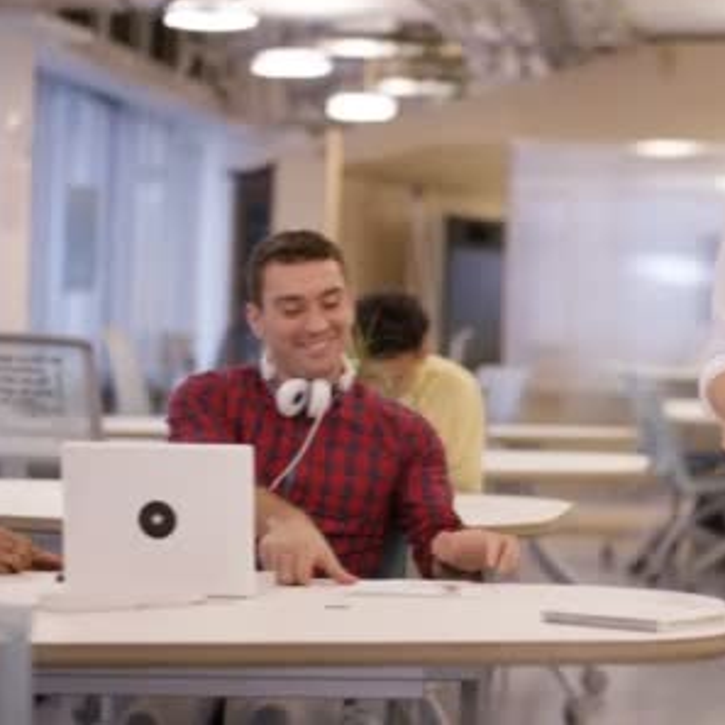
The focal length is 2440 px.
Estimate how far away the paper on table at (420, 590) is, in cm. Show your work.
Edge pixels: (349, 587), (469, 590)
Real span ≈ 17.9 cm
Span in the image = √((469 - 349)² + (590 - 587)²) = 120 px
Distance from the camera = focal length · real span / span in the image = 2440 · 17.9 / 120 = 364.0 cm
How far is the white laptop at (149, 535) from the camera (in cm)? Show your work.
Edge pixels: (62, 524), (256, 524)
Real span ≈ 27.0 cm
Span in the image = 256 - 62 = 194 px
Distance from the camera = focal length · real span / span in the image = 2440 · 27.0 / 194 = 339.6 cm
